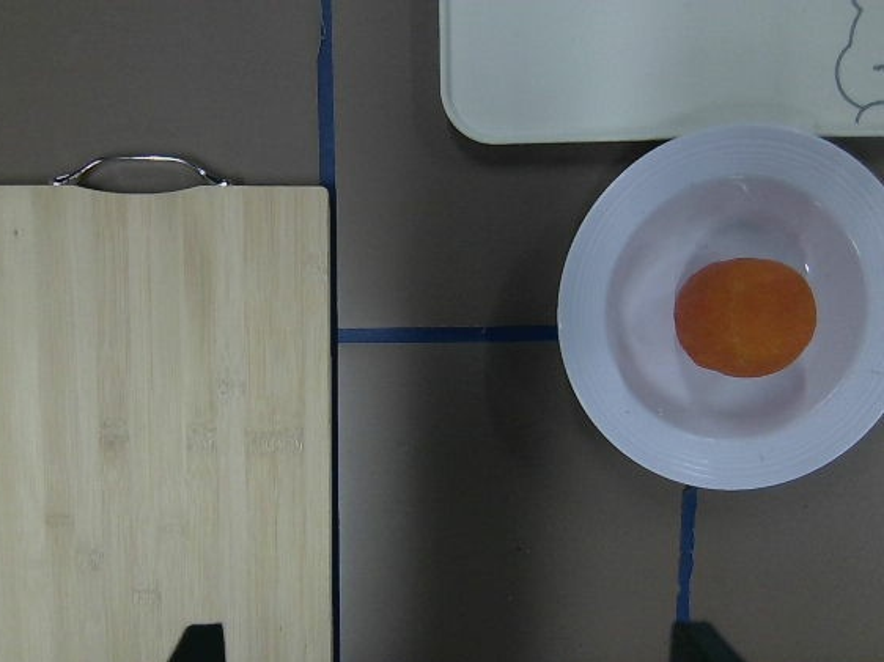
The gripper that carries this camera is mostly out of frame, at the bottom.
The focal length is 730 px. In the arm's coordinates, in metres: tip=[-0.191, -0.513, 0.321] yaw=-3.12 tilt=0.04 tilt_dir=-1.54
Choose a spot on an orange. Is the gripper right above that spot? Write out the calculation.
Orange: at (746, 313)
Where the gripper would land: (408, 430)
Error right in the picture ≈ 0.187 m
Error up in the picture ≈ 0.072 m
Picture right, in the arm's axes = (cos(yaw), sin(yaw)) = (cos(-3.12), sin(-3.12)) = (-1.000, -0.022)
Picture up, in the arm's axes = (-sin(yaw), cos(yaw)) = (0.022, -1.000)
Move = error right * picture right + error up * picture up = 0.187 * (-1.000, -0.022) + 0.072 * (0.022, -1.000) = (-0.185, -0.076) m
Goal = tip + move = (-0.191, -0.513) + (-0.185, -0.076) = (-0.376, -0.589) m
Distance to move = sqrt((-0.185)^2 + (-0.076)^2) = 0.200 m
Lined up (within 0.02 m)? 0.200 >= 0.02, so no
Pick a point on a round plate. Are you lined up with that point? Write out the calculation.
Round plate: at (769, 192)
Where the gripper would land: (408, 430)
Error right in the picture ≈ 0.224 m
Error up in the picture ≈ 0.146 m
Picture right, in the arm's axes = (cos(yaw), sin(yaw)) = (cos(-3.12), sin(-3.12)) = (-1.000, -0.022)
Picture up, in the arm's axes = (-sin(yaw), cos(yaw)) = (0.022, -1.000)
Move = error right * picture right + error up * picture up = 0.224 * (-1.000, -0.022) + 0.146 * (0.022, -1.000) = (-0.221, -0.151) m
Goal = tip + move = (-0.191, -0.513) + (-0.221, -0.151) = (-0.412, -0.664) m
Distance to move = sqrt((-0.221)^2 + (-0.151)^2) = 0.268 m
Lined up (within 0.02 m)? 0.268 >= 0.02, so no
